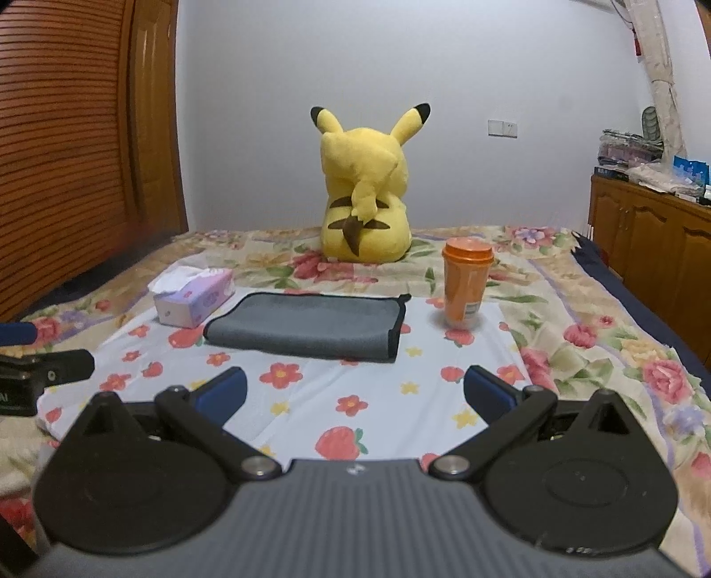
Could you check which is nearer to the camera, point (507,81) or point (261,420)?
point (261,420)
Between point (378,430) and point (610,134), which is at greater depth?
point (610,134)
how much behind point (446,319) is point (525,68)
roughly 80.0 cm
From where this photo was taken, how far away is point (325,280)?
roughly 76.3 cm
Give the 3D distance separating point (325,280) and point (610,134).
roughly 175.0 cm
